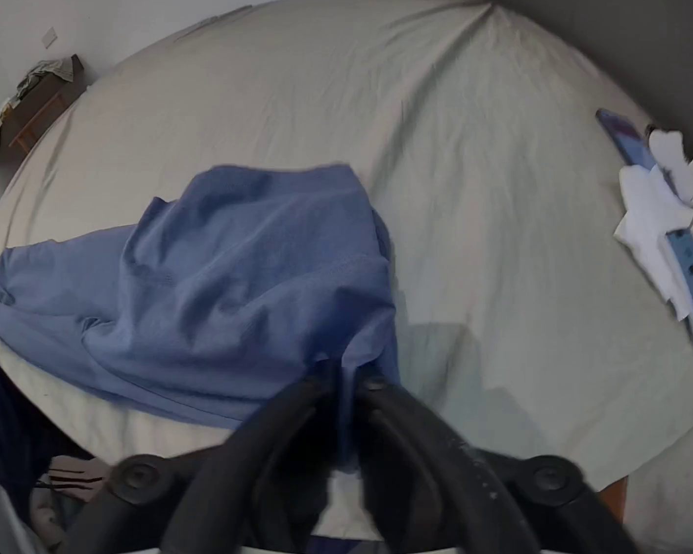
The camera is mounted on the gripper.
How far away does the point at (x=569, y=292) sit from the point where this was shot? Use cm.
Looks like 16.0 cm.
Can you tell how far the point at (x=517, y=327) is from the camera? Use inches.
Depth: 6.3 in.
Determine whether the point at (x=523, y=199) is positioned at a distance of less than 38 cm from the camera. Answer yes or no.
Yes.
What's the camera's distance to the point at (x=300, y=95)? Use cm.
The camera is 29.7 cm from the point at (x=300, y=95).
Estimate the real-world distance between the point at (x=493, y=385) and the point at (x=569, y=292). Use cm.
roughly 9.0 cm
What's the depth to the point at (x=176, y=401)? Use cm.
Its depth is about 14.6 cm.
